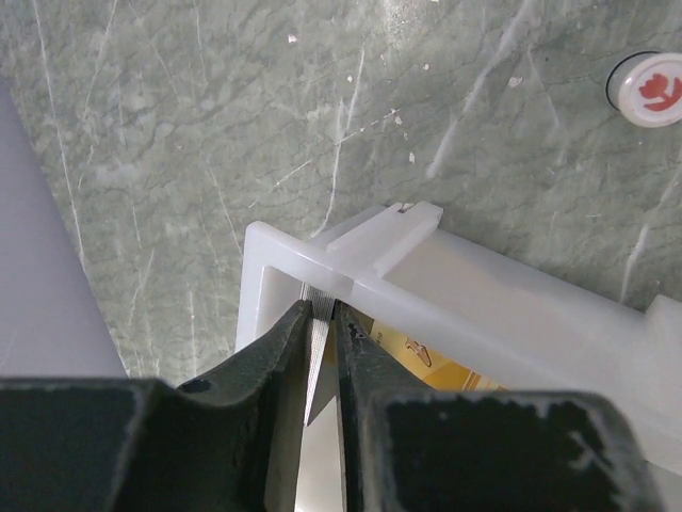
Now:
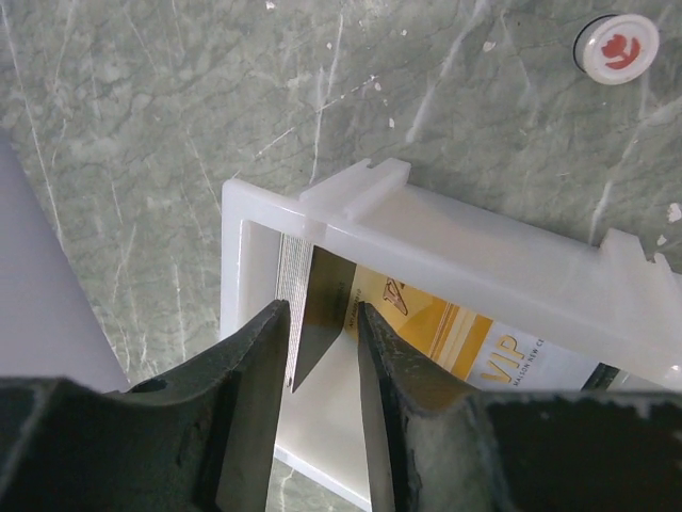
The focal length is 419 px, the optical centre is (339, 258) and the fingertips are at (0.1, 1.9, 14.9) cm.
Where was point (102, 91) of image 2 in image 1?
[128, 119]
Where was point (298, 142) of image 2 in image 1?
[316, 174]
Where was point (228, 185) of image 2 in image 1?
[252, 228]
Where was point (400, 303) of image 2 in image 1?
[423, 354]
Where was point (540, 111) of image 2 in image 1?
[570, 149]
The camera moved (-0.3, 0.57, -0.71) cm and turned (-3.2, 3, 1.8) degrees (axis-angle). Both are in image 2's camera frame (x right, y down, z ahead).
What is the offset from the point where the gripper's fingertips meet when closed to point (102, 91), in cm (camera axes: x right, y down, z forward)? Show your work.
In image 1: (128, 119)
Lens distortion: small
With the camera's turn undone = (128, 119) rotated by (3.2, -3, -1.8) degrees = (90, 95)
Shift in x = 90 - 102 = -12 px
Pixels from centre = 90 - 339 = -249 px
Depth = (focal length * move right - pixels from centre * move ahead) / shift = (419 * (-0.3) - (-249) * (-0.71)) / (-12) = (-125.7 - 176.79) / (-12) = -302.49 / (-12) = 25.2 cm
Right of the camera ~ -14.5 cm
Down from the camera ~ -10.2 cm
From the fingertips = (right, down, depth) - fingertips = (-14.5, -10.2, 25.2) - (0.1, 1.9, 14.9) = (-14.6, -12.1, 10.3) cm
If I closed now, would that point be between the fingertips? no
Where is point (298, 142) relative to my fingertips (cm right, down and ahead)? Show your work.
In image 1: (316, 174)
Lens distortion: small
With the camera's turn undone = (316, 174) rotated by (3.2, -3, -1.8) degrees = (290, 150)
Shift in x = 290 - 298 = -8 px, too small to triangulate
Estimated depth ~ 20.4 cm
Right of the camera = (x - centre x) * depth / focal length = (298 - 339) * 20.4 / 419 = -2.0 cm
Down from the camera = (y - centre y) * depth / focal length = (142 - 258) * 20.4 / 419 = -5.6 cm
From the fingertips = (right, down, depth) - fingertips = (-2.0, -5.6, 20.4) - (0.1, 1.9, 14.9) = (-2.1, -7.5, 5.5) cm
If I closed now, would that point be between the fingertips? no
